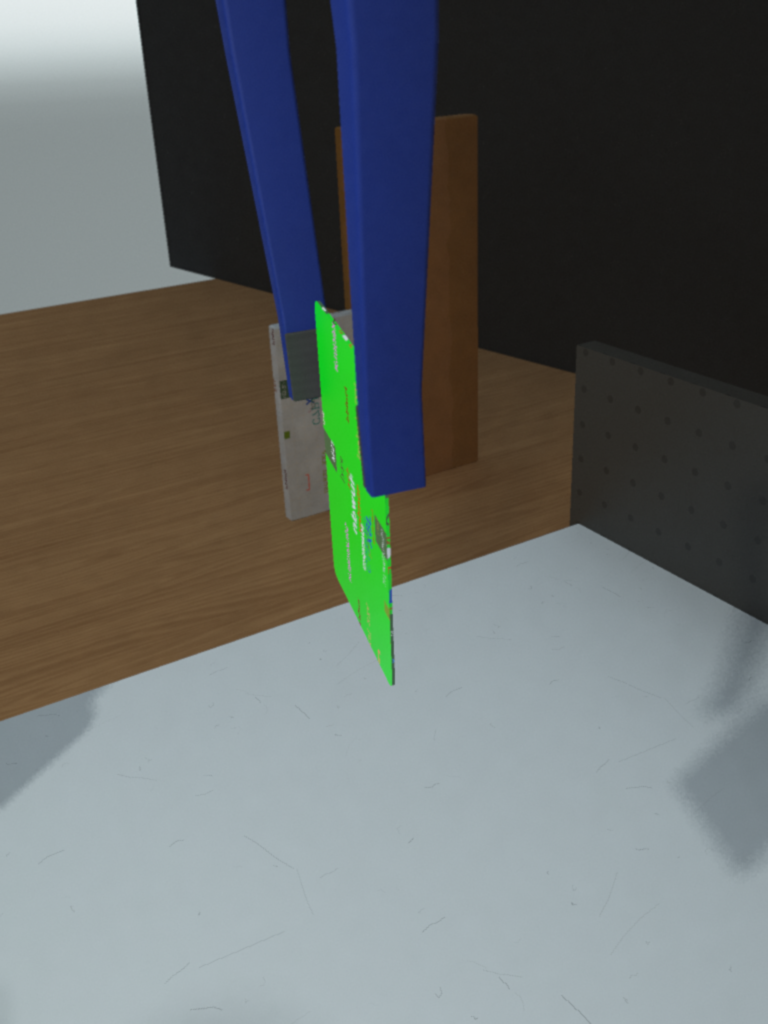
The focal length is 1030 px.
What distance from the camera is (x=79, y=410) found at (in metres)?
3.333

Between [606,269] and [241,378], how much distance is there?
4.160 feet

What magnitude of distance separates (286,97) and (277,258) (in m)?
0.040

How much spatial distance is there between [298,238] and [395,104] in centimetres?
10.3

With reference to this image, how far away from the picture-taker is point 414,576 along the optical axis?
2.254m

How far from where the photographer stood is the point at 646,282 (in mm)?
3134

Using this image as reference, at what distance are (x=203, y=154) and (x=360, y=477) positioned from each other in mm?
4830

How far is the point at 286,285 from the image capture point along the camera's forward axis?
27.3cm

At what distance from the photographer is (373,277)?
0.627 feet

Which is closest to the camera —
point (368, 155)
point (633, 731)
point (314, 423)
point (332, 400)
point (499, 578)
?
point (368, 155)

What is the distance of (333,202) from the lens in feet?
13.558

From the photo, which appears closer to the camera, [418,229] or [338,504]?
[418,229]

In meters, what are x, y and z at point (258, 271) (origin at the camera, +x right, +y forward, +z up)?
(-0.569, 4.686, 1.090)

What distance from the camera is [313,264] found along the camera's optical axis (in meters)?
0.274

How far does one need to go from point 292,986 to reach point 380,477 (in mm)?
369

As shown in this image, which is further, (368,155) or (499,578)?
(499,578)

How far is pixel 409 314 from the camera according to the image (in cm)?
19.8

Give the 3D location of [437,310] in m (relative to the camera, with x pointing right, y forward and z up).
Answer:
(0.133, 2.570, 0.501)

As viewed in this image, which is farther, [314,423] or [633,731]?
[314,423]

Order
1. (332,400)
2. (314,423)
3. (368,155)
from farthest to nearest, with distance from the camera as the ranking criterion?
1. (314,423)
2. (332,400)
3. (368,155)

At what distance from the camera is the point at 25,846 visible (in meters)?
0.591

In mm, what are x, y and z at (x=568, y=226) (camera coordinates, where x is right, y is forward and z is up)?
(587, 3290, 909)

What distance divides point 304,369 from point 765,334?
2866 millimetres
